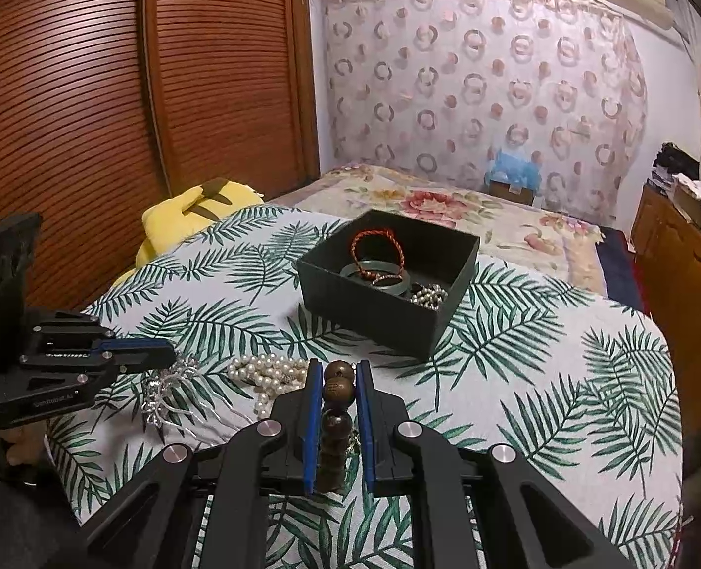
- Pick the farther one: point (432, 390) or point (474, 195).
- point (474, 195)
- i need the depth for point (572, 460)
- 14.8 cm
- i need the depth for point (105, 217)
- 67.4 cm
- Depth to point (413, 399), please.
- 20.9 cm
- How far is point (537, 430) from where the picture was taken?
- 17.4 cm
